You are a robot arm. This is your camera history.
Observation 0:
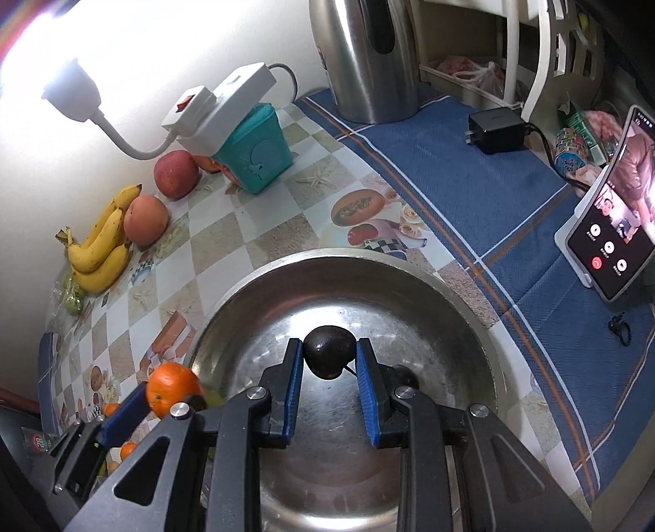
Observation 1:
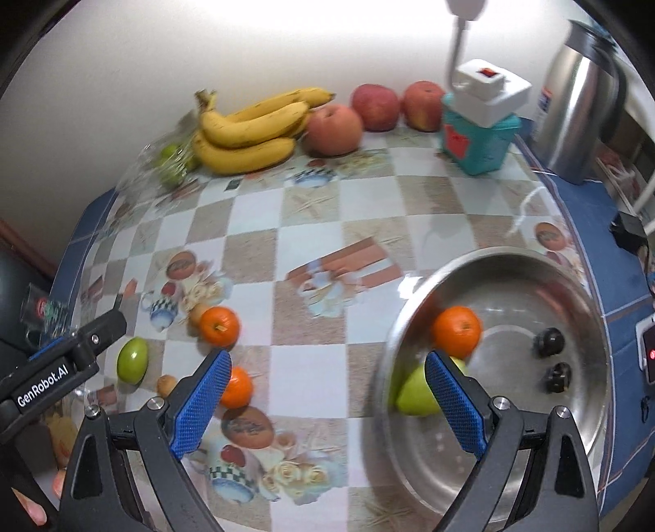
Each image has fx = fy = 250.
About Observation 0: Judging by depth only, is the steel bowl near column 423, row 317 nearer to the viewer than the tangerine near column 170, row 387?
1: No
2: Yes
1
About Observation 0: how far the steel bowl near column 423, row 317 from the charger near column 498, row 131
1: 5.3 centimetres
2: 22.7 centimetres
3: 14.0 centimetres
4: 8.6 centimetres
2
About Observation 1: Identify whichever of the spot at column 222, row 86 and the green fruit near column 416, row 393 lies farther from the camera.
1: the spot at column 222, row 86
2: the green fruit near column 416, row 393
1
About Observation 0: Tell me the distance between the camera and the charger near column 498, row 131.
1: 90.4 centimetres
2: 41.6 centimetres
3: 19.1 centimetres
3
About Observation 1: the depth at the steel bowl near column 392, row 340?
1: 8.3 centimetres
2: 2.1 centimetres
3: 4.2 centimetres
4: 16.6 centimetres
4
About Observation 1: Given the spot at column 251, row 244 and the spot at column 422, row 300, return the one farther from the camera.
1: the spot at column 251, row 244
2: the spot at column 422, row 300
1
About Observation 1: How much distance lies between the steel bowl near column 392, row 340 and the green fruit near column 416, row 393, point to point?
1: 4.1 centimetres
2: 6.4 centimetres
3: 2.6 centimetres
1
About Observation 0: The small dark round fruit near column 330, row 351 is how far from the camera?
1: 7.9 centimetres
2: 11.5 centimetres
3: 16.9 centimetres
2
